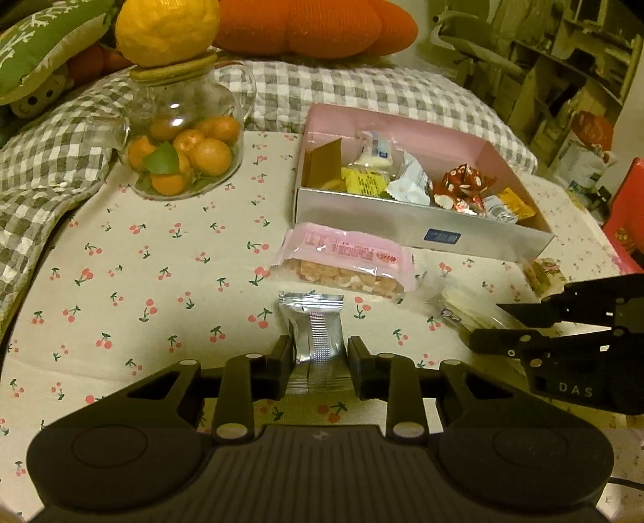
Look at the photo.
i need the depth for the silver foil packet at (316, 334)
(Unit: millimeters) Number only.

152

Can you tell how far the point at (329, 195) is from the camera? (Unit: millimeters) Number only.

215

Is the gap between the camera and the table at (120, 250) smaller than 100 millimeters? Yes or no?

no

What depth does the camera see the pink-wrapped cereal bar at (342, 262) at? (Unit: millimeters) Number only.

203

Find the distance between the point at (343, 274) and the camera. (Unit: millimeters) Number only.

208

Please compute the straight-line distance between the pink-wrapped cereal bar at (342, 262) and the table at (120, 250). (Unit: millimeters) Number only.

185

